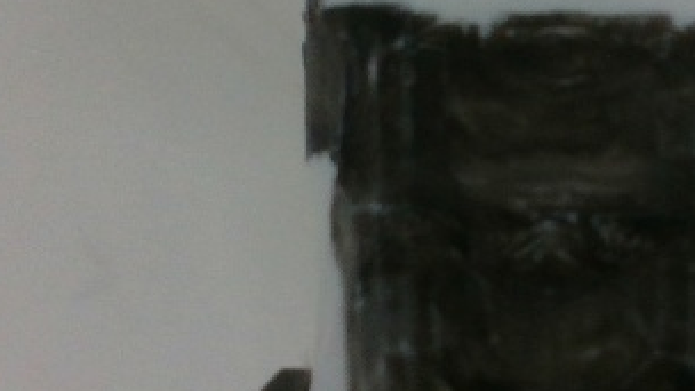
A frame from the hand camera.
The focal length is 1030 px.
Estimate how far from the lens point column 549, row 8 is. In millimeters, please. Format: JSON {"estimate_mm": 79}
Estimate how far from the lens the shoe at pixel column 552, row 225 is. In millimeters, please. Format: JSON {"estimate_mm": 77}
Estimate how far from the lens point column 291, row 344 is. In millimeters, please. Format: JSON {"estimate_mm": 189}
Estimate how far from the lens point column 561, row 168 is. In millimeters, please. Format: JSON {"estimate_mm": 78}
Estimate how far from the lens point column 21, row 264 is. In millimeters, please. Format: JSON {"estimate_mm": 196}
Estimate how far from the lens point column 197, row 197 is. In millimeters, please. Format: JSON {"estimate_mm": 185}
